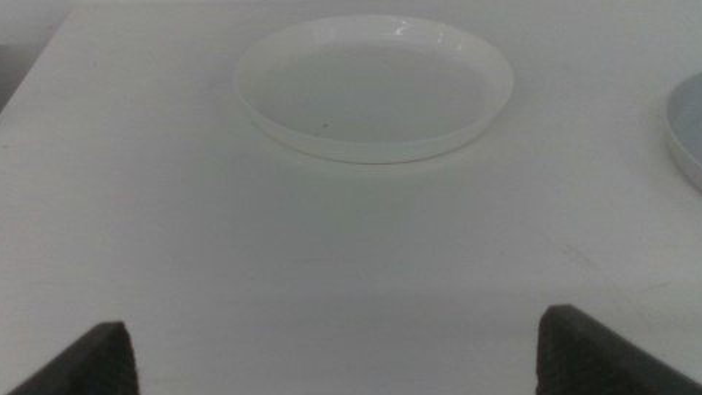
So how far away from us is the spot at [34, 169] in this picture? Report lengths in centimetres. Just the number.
38.2
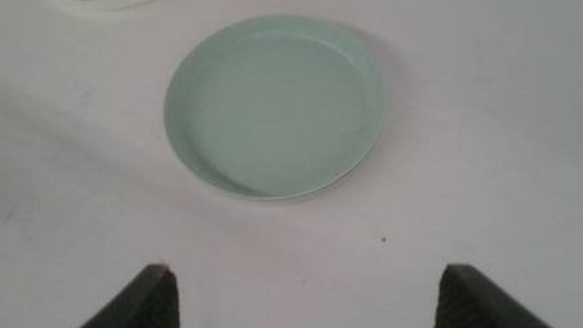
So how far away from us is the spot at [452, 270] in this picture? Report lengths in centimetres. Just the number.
11.3
